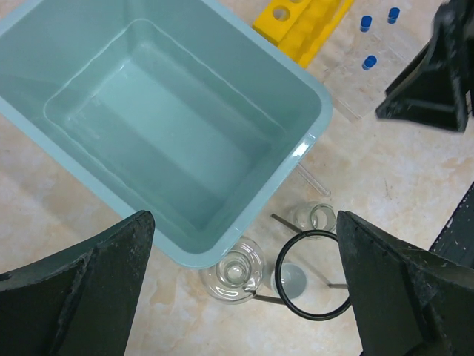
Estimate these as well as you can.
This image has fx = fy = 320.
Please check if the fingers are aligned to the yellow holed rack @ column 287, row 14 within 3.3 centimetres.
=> No.
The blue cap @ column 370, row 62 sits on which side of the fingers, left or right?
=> Right.
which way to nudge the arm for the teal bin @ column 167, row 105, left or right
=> Left.
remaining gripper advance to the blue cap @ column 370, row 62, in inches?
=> 14.2 inches.
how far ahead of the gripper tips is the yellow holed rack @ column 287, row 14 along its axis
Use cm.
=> 32.2 centimetres.
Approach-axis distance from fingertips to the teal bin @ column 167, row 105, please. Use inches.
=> 10.8 inches.
